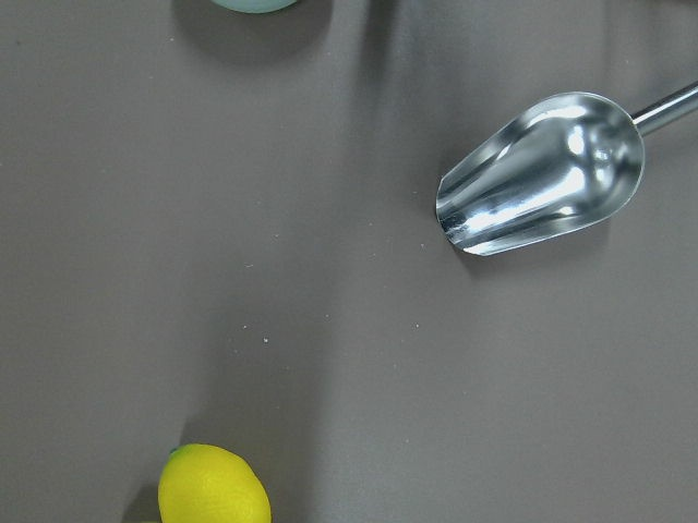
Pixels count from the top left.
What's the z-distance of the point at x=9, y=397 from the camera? 39.5 cm
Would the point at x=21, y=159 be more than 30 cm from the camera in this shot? Yes
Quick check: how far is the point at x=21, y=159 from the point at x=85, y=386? 19.3 cm
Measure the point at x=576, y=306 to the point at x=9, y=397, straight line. 44.9 cm
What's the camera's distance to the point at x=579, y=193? 37.4 cm
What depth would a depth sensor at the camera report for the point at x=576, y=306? 38.9 cm
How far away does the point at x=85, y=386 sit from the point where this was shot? 39.4 cm
